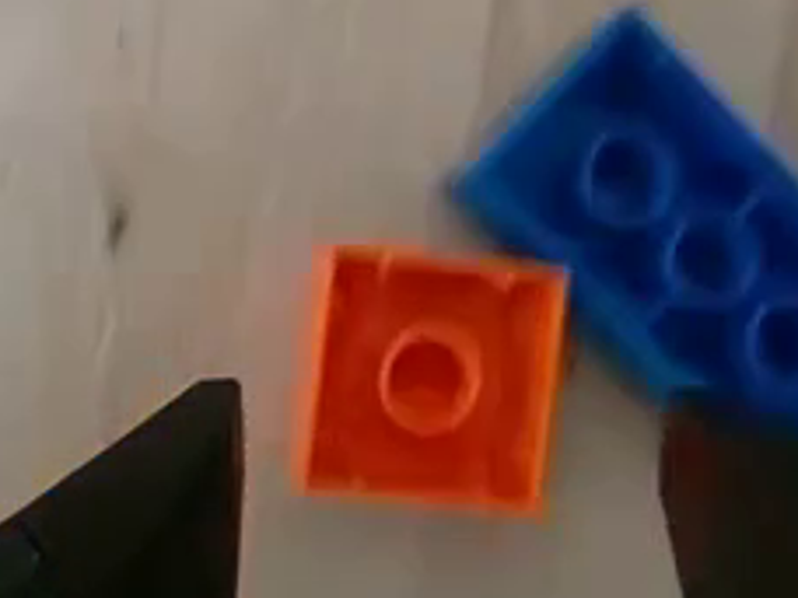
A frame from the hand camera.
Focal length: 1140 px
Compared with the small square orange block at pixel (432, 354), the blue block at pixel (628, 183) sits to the right in the photo.
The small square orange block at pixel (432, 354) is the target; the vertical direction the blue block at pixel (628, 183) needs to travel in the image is down.
